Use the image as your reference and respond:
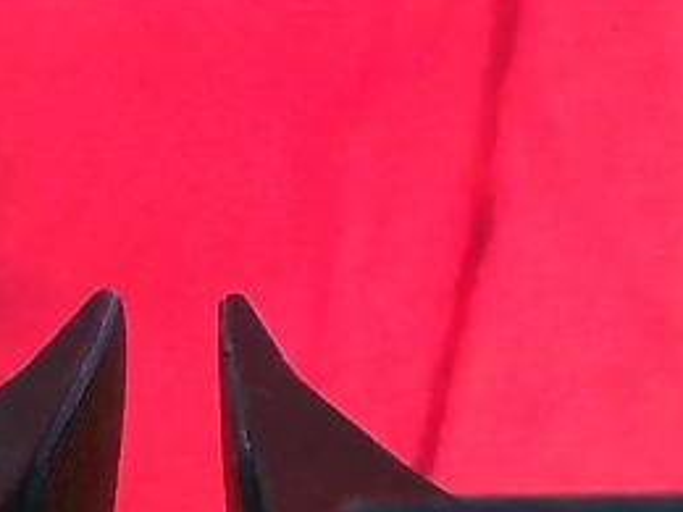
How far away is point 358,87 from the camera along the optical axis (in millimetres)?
225

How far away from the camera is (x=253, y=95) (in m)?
0.212

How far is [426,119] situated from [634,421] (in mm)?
112

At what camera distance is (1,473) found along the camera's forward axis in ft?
0.269

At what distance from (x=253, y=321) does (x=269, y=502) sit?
5.7cm

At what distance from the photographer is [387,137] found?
9.09 inches

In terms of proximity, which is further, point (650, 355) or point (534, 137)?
point (650, 355)

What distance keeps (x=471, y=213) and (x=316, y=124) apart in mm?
48

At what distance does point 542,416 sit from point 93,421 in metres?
0.186

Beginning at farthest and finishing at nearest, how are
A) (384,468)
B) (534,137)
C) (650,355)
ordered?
1. (650,355)
2. (534,137)
3. (384,468)

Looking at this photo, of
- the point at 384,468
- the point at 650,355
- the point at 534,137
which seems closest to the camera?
the point at 384,468

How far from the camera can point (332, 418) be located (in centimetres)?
9.9

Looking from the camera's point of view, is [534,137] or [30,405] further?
[534,137]

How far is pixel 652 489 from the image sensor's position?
1.022 feet

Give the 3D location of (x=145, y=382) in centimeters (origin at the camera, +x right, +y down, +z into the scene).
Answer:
(-4.1, 2.6, 21.2)

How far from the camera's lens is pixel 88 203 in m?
0.199

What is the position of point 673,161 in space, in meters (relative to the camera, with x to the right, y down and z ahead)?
(0.086, -0.025, 0.280)

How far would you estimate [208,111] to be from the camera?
208 mm

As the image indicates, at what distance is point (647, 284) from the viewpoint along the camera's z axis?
28.4cm

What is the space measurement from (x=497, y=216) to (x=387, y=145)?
3.7cm

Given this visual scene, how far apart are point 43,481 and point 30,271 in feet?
0.398

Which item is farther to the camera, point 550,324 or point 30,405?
point 550,324

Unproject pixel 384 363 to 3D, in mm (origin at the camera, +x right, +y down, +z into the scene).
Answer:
(9, 25, 244)
